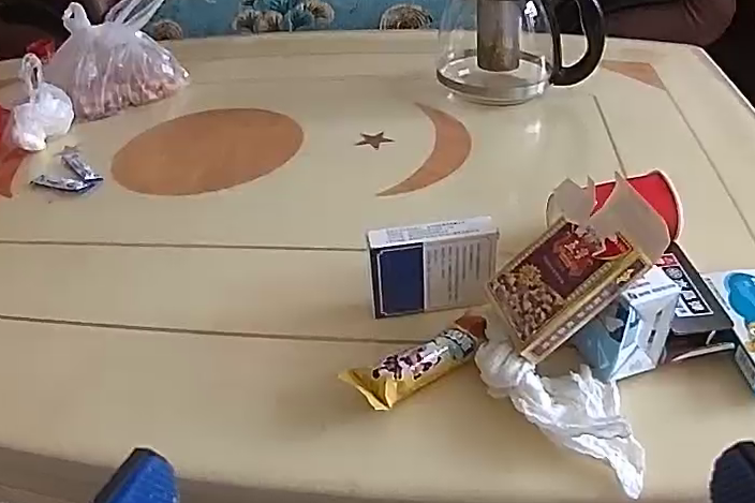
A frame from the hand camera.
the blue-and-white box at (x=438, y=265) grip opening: 8.3 centimeters
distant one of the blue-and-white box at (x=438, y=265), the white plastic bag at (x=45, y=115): The white plastic bag
